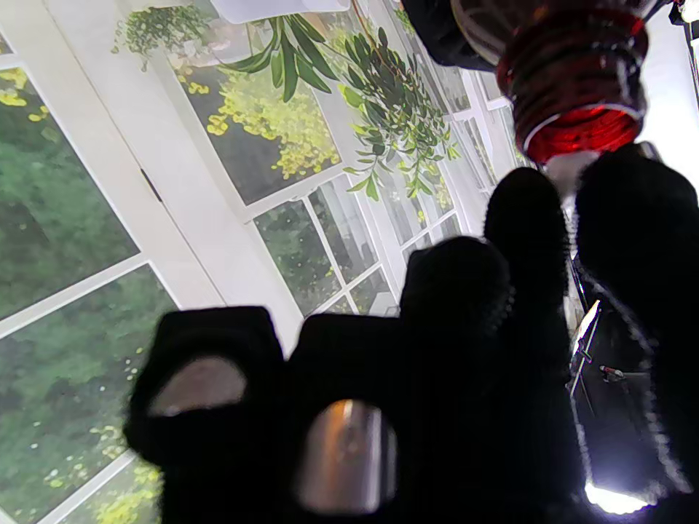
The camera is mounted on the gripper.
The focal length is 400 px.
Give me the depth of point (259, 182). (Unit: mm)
554 mm.
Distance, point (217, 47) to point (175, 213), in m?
0.220 m.
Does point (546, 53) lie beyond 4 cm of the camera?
Yep.
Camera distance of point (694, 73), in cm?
197.8 cm.
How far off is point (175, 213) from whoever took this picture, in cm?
48.4 cm.
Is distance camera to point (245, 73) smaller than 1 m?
Yep.
